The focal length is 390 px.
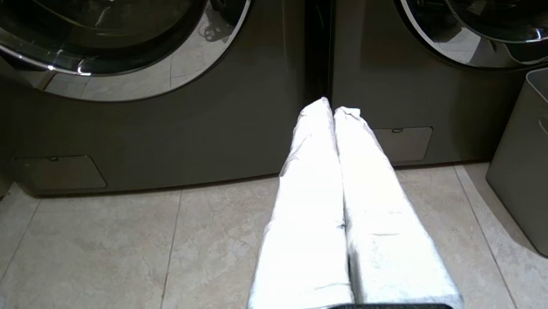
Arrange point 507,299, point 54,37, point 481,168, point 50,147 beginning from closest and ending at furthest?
1. point 54,37
2. point 507,299
3. point 50,147
4. point 481,168

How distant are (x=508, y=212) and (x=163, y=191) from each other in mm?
800

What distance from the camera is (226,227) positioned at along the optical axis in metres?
0.880

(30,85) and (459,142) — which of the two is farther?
(459,142)

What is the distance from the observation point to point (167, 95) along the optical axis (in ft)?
2.411

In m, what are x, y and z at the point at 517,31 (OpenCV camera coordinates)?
(0.441, -0.223, 0.668)

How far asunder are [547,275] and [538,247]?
55 mm

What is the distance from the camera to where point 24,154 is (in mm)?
847

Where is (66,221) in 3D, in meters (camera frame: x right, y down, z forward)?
(-0.477, 0.153, 0.930)

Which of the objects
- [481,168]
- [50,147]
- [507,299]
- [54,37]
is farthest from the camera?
[481,168]

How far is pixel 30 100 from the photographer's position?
0.735 m

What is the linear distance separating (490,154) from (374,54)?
0.441 m

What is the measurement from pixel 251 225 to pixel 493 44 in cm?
60.8

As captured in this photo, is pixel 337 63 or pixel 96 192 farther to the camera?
pixel 96 192

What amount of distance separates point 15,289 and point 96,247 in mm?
162

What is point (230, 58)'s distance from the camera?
0.692 meters

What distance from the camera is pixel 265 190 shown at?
0.942 meters

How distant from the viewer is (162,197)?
3.124ft

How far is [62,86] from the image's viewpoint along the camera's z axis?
68.2 cm

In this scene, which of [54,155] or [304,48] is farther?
[54,155]

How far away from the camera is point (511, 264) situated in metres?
0.763

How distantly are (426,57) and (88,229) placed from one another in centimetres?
80.9

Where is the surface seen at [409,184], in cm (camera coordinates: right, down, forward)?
(32.3, 7.2, 91.9)
